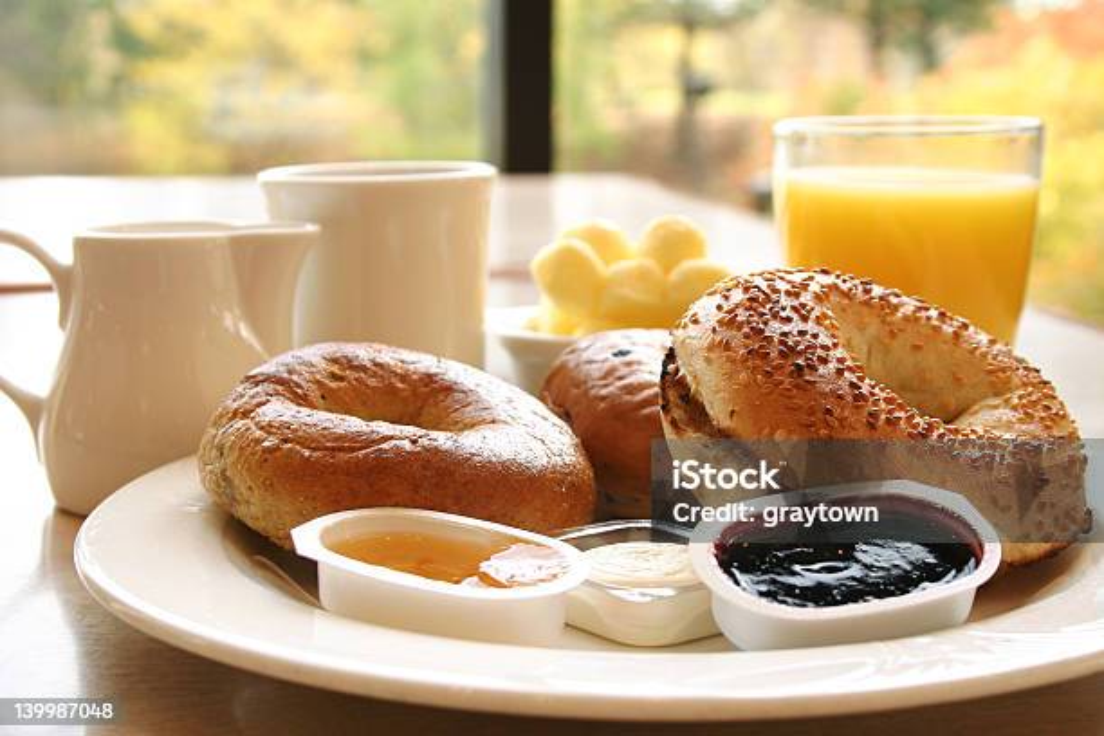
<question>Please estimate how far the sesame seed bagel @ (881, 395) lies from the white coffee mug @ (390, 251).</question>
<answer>Roughly 7.8 in</answer>
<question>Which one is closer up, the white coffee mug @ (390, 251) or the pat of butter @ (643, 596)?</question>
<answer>The pat of butter</answer>
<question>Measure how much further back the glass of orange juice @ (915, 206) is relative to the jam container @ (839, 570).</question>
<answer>Roughly 9.7 in</answer>
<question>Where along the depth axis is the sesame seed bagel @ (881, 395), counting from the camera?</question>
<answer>Roughly 20.1 in</answer>
